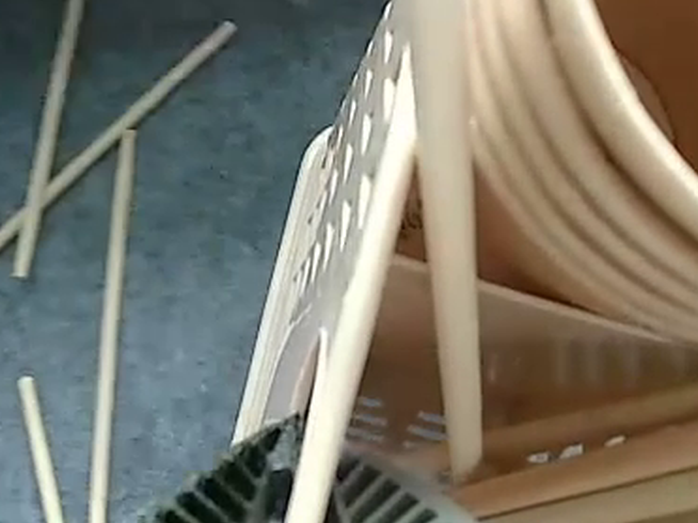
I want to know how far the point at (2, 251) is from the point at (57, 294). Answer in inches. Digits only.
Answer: 1.2
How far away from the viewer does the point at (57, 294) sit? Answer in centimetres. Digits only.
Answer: 33.2
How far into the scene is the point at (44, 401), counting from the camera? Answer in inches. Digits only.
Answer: 12.6
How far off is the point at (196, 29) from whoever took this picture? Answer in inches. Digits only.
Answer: 14.5
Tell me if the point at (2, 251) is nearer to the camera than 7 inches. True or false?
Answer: false
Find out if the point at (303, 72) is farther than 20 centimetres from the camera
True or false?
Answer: true
